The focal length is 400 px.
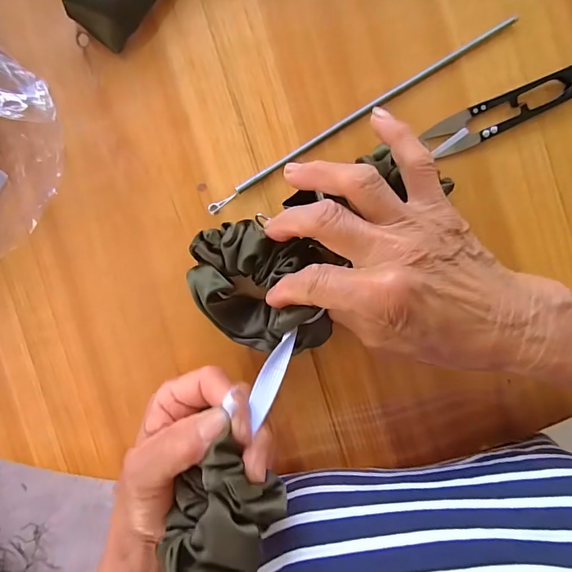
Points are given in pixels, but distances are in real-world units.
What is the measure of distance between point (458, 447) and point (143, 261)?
9.50 inches

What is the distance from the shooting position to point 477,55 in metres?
0.26

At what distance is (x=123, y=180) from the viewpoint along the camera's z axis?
0.26 metres

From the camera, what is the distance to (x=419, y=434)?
0.902ft

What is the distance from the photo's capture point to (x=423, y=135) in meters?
0.26

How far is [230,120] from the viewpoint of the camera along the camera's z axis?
0.26 m

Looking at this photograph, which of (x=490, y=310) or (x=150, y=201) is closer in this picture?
(x=490, y=310)

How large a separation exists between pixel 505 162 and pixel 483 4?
0.10 m

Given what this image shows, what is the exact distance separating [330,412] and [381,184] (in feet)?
0.51

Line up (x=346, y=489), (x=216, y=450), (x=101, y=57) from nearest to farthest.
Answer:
(x=216, y=450), (x=346, y=489), (x=101, y=57)

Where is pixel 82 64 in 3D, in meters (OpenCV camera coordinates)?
(-0.134, -0.145, 0.253)

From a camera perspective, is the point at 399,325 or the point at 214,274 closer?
the point at 399,325

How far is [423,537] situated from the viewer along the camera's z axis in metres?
0.19

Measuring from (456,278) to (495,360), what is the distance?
0.04 metres

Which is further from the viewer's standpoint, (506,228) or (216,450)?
(506,228)

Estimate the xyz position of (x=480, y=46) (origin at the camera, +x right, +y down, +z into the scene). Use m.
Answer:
(0.122, -0.152, 0.261)

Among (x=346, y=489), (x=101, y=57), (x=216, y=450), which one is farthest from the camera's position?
(x=101, y=57)

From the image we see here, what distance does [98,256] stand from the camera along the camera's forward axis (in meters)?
0.26

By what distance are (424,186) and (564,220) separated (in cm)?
12.8

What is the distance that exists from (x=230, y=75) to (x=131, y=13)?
69mm

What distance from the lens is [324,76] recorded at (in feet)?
0.85

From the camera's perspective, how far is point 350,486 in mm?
228

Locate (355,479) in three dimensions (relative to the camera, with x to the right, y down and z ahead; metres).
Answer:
(0.038, 0.109, 0.233)
